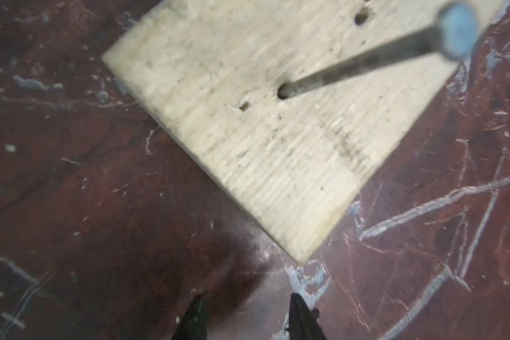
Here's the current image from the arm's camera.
For the fingers to line up with the pale wooden board at 254,23, the hand should shift 0.2 cm right.
Pointing the TCP at the pale wooden board at 254,23 means moving it in the image up.
Counting only the direction the gripper points, the pale wooden board at 254,23 is ahead of the jaw tips by 2.4 cm.
